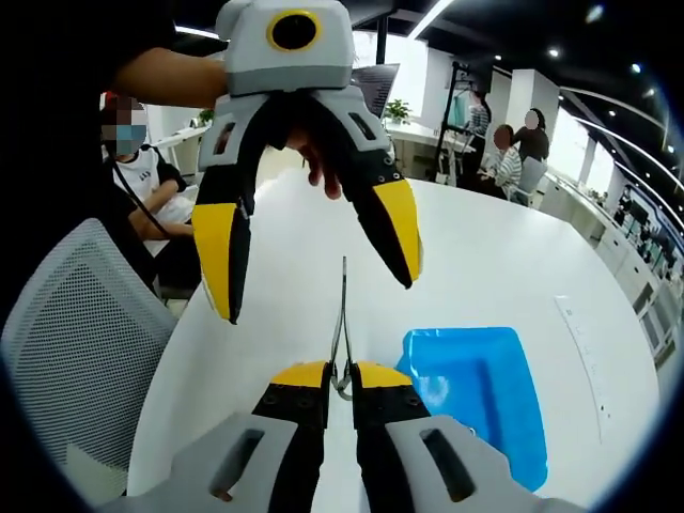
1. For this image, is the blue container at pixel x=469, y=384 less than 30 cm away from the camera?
yes
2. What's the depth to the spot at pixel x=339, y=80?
about 10.6 cm
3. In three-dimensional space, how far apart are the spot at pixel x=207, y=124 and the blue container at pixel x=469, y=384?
about 390.5 cm
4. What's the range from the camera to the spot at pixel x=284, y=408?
about 6.4 cm
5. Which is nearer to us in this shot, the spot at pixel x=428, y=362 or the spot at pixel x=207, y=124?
the spot at pixel x=428, y=362
